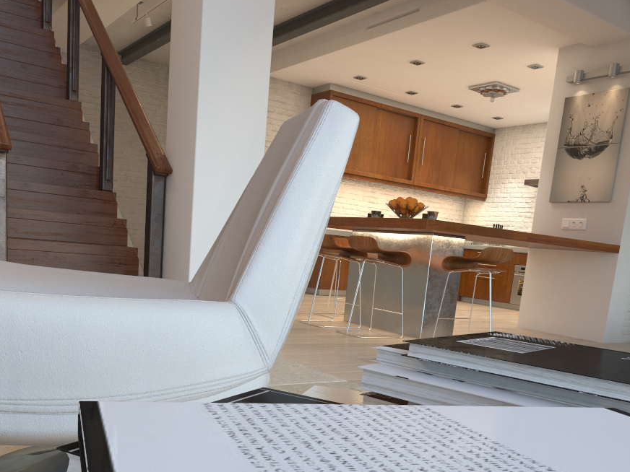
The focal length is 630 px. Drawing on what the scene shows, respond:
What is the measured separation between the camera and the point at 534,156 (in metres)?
10.2

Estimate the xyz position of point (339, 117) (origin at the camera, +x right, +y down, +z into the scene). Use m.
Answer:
(0.06, -0.27, 1.55)

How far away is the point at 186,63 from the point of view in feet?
12.8

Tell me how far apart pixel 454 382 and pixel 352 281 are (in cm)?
534

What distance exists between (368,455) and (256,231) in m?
1.28

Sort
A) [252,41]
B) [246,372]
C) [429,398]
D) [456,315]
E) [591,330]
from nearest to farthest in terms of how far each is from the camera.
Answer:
[429,398] → [246,372] → [252,41] → [591,330] → [456,315]

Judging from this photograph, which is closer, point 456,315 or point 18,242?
point 18,242

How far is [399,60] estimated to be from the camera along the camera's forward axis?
7.71m

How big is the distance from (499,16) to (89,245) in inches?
165

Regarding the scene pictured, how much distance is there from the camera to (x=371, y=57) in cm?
770

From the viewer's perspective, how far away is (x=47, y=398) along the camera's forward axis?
1092 mm

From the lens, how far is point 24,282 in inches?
72.9

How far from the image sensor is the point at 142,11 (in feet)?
25.1

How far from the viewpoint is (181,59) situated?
13.0 ft

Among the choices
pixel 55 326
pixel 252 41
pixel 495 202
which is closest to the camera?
pixel 55 326

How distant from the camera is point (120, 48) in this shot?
917 centimetres

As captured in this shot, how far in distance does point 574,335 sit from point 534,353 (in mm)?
6246

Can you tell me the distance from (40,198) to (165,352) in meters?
3.71

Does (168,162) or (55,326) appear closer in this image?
(55,326)

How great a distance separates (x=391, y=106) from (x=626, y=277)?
14.9 ft

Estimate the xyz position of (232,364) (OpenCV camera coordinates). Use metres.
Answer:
(-0.18, 0.27, 1.32)

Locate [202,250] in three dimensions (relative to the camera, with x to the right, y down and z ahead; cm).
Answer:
(-66, 9, 376)

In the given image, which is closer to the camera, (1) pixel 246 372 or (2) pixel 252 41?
(1) pixel 246 372
